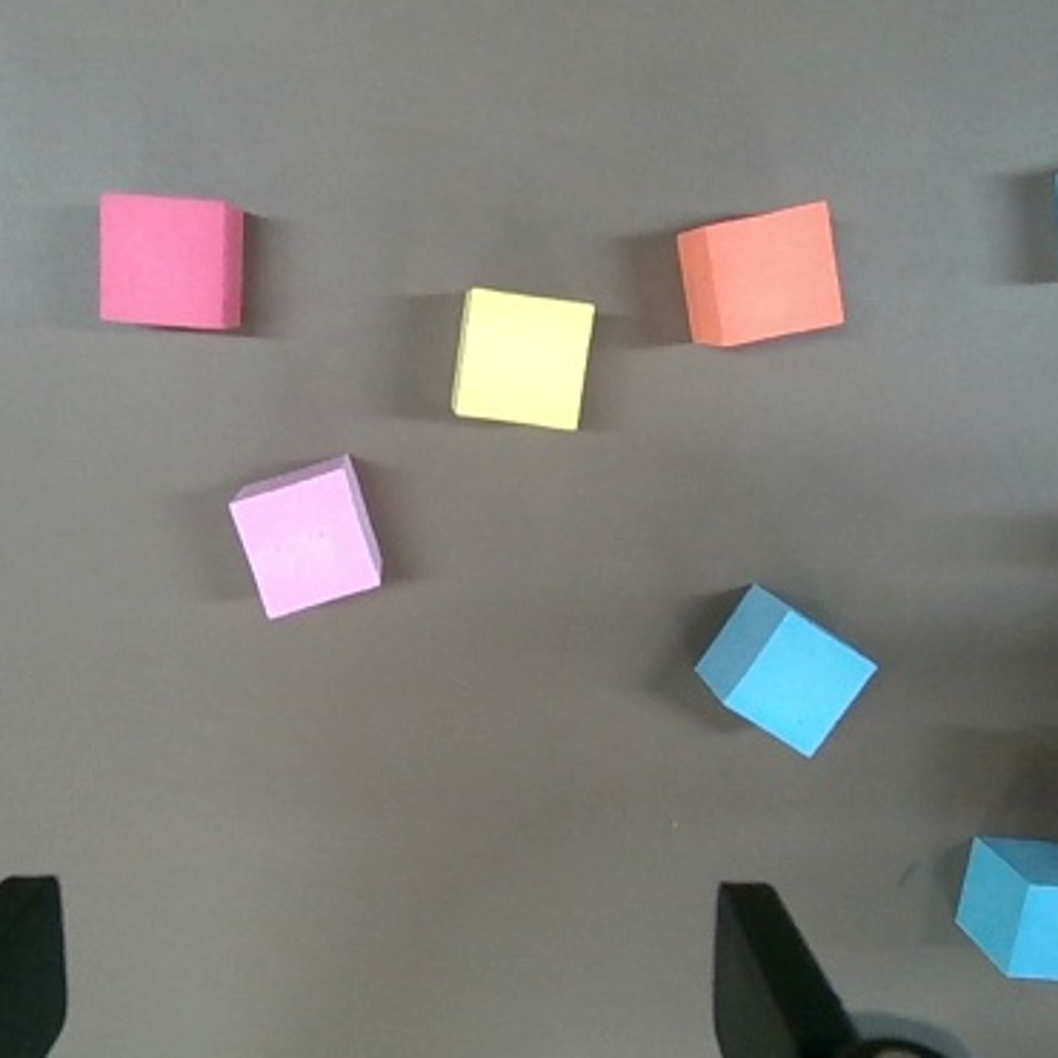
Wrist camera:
> width of the pale pink block @ x=307, y=530?
63 mm
> Looking at the orange block @ x=764, y=278, how wide is it?
74 mm
> How far should the jaws open to grab the light blue foam cube @ x=776, y=664?
77 mm
